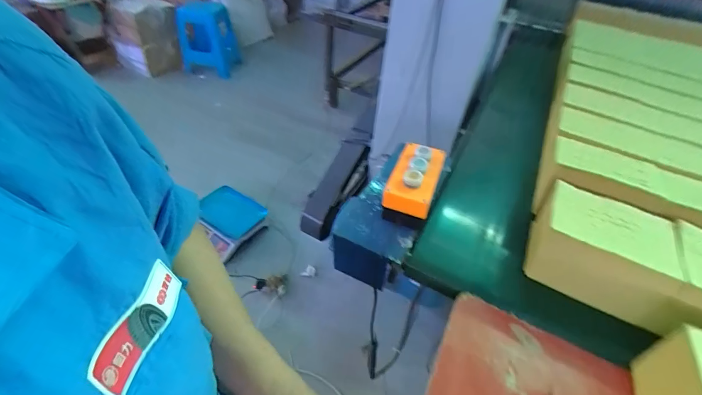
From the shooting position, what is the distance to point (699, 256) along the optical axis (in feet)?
1.457

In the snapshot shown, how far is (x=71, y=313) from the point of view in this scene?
0.513 feet

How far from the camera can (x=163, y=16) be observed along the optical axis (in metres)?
2.079

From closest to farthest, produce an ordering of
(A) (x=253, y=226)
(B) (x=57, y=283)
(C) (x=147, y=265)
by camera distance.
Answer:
(B) (x=57, y=283) < (C) (x=147, y=265) < (A) (x=253, y=226)

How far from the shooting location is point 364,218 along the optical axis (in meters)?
0.566

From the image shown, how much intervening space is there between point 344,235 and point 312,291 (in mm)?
936

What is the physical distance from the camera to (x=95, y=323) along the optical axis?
0.552 feet

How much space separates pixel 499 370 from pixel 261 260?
48.50 inches

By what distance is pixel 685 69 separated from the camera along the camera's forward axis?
1.242m

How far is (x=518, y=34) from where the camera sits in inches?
56.34

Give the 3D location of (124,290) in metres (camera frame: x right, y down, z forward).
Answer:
(-0.126, 0.052, 0.182)

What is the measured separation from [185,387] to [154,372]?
0.095 ft

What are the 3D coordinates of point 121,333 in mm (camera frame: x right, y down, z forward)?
(-124, 74, 178)

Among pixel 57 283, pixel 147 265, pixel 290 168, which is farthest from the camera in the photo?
pixel 290 168

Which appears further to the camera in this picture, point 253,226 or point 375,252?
point 253,226

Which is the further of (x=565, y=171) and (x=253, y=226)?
(x=253, y=226)

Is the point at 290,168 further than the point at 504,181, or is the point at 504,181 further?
the point at 290,168

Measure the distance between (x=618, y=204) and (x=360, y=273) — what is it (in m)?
0.419

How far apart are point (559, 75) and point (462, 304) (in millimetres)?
812

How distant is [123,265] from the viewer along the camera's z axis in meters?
0.183

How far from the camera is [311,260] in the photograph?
57.95 inches

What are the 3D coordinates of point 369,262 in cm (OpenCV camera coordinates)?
(3.0, 10.7, 54.3)

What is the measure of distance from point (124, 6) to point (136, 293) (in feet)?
8.361
